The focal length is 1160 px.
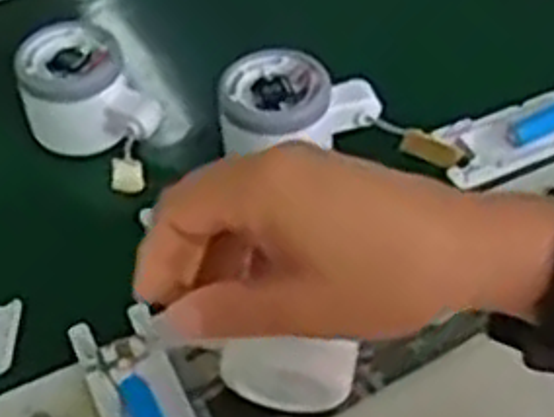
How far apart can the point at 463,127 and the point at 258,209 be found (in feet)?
0.852

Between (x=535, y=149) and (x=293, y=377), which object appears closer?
(x=293, y=377)

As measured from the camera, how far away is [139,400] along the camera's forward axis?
1.674 ft

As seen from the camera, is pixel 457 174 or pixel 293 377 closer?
pixel 293 377

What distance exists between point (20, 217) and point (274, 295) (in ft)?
1.434

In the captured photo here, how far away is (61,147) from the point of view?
64.3 centimetres

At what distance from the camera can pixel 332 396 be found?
50.9cm

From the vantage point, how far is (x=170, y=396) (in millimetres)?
514

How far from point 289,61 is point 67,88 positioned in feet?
0.395

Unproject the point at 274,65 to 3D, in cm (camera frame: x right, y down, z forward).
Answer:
(-0.2, -7.5, 61.4)

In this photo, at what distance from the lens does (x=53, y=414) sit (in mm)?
527

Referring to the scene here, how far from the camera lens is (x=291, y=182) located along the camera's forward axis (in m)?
0.392

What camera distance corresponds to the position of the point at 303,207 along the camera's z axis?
1.274 feet

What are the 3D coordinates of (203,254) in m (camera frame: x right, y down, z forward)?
(-0.028, 0.018, 0.442)

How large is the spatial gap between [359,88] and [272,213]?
0.814 ft

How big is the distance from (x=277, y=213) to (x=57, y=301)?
457 millimetres

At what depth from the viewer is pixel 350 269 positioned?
384 millimetres

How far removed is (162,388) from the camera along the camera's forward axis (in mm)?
515

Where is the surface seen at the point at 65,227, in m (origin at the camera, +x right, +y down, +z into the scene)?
(-0.145, 0.013, 0.794)

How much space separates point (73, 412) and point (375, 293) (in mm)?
200
